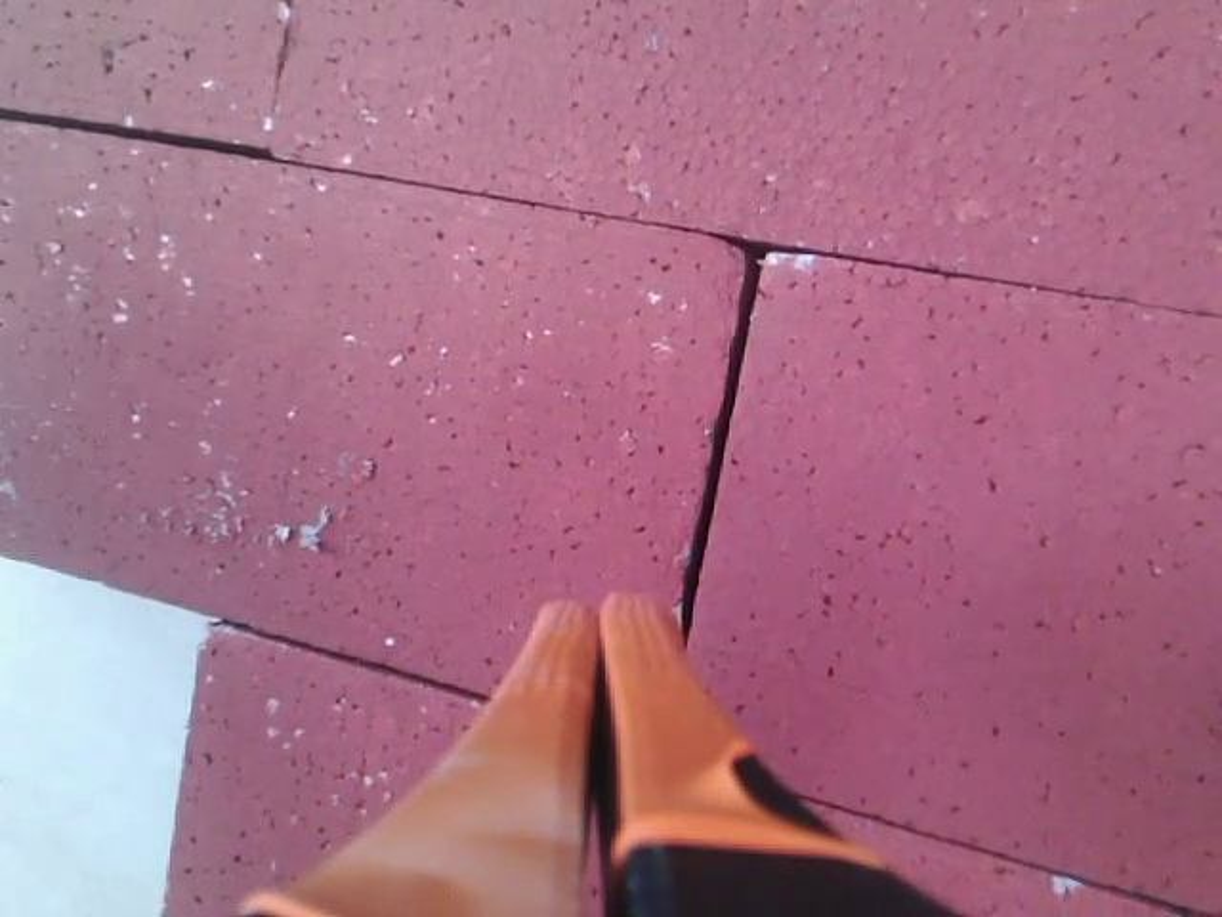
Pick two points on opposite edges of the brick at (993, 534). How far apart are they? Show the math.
Actual size ≈ 11.9 cm
Edge pixels: (945, 836), (1032, 292)
Size in pixels = √((1032 − 945)² + (836 − 292)²) = 551 px
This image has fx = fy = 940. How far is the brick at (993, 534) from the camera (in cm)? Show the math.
Distance from the camera = focal length × actual size / size in pixels = 940 × 11.9 / 551 = 20.3 cm
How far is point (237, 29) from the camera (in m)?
0.24
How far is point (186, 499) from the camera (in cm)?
25.2
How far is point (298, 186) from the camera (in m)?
0.24
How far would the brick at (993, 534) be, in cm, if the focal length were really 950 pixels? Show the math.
Distance from the camera = focal length × actual size / size in pixels = 950 × 11.9 / 551 = 20.5 cm
